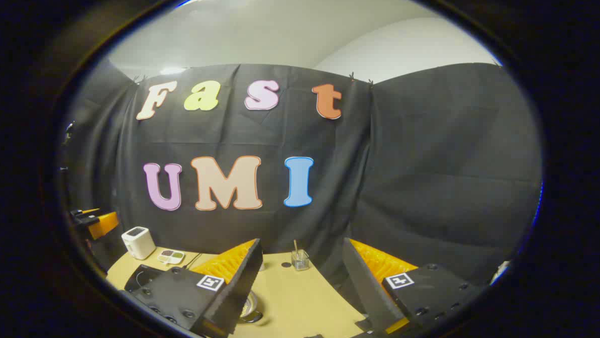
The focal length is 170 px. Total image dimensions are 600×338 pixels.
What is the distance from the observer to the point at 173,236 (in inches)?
26.51

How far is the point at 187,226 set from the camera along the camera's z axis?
0.713 metres

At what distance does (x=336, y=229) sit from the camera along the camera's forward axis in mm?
1067

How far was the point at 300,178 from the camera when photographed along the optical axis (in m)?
0.942

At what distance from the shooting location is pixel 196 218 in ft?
2.405

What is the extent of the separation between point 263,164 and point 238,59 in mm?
2782

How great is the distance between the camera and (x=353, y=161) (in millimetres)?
1095

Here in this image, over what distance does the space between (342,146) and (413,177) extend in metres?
0.513

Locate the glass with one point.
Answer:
(300,259)

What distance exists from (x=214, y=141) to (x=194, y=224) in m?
0.546

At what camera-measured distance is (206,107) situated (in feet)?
2.472

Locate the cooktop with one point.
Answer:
(140,277)

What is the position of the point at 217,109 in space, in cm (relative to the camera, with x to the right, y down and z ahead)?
(-46.8, -38.9, 77.6)

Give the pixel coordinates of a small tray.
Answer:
[171,256]

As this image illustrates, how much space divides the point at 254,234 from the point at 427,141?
114.4cm

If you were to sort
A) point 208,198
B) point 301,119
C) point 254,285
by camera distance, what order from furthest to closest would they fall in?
1. point 301,119
2. point 208,198
3. point 254,285

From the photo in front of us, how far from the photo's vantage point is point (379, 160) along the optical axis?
993 millimetres

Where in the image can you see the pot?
(250,307)

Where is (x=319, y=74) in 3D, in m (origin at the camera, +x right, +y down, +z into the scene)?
(0.145, -0.808, 1.009)

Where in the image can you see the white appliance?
(138,242)

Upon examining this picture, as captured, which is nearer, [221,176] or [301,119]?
[221,176]

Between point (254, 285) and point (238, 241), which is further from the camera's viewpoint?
point (238, 241)
